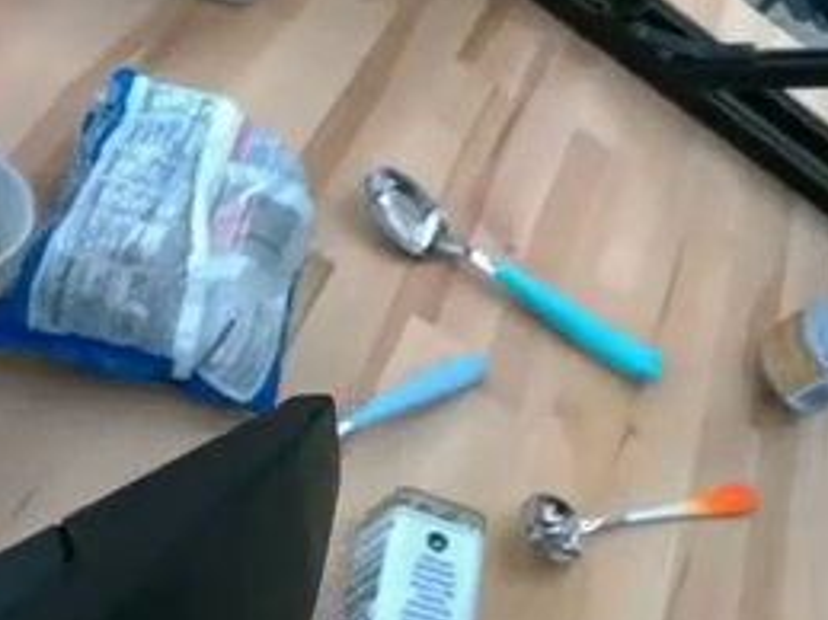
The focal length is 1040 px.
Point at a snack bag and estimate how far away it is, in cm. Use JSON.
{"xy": [151, 292], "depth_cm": 39.5}
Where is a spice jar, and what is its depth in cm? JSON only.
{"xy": [414, 576], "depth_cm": 40.1}
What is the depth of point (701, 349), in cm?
62.2
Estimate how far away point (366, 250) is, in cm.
52.1
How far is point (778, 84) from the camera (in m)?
0.71
